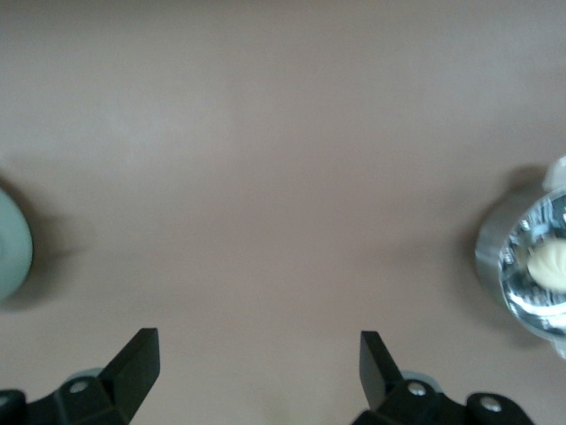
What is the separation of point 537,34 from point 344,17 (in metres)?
0.28

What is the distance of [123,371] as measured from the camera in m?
0.12

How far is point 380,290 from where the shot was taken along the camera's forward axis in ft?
1.93

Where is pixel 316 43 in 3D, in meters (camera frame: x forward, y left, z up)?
(0.518, -0.047, 0.258)

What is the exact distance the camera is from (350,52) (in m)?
0.52

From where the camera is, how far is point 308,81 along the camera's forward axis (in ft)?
1.74

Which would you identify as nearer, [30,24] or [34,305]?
[30,24]

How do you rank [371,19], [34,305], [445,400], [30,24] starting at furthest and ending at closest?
[34,305], [30,24], [371,19], [445,400]

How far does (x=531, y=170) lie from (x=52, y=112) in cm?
78.4

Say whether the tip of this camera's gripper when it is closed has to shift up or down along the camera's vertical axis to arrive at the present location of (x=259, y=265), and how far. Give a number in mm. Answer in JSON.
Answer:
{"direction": "down", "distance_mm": 29}

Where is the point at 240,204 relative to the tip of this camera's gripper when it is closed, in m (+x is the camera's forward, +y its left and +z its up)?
(0.411, 0.065, 0.076)

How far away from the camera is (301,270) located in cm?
59.1

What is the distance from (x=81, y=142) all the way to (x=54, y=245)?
7.80 inches

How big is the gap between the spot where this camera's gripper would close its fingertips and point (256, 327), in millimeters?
478

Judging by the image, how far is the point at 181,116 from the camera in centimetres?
55.3

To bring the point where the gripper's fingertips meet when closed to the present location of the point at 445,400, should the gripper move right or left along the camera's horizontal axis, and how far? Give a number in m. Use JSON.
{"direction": "right", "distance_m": 0.061}

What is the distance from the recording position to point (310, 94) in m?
0.53

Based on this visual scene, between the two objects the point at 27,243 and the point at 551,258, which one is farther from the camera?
the point at 27,243

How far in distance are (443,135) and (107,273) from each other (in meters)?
0.62

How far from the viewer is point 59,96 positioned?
560mm

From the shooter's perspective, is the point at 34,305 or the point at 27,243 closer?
the point at 27,243

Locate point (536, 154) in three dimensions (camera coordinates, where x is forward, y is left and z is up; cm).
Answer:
(52.8, -39.2, 9.3)

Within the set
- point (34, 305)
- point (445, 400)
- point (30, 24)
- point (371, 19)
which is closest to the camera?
point (445, 400)

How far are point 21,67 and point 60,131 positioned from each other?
0.11 m

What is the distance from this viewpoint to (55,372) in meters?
0.67

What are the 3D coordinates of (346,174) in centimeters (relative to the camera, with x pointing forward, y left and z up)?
(55.4, -9.8, 6.3)

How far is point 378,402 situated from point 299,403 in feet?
1.97
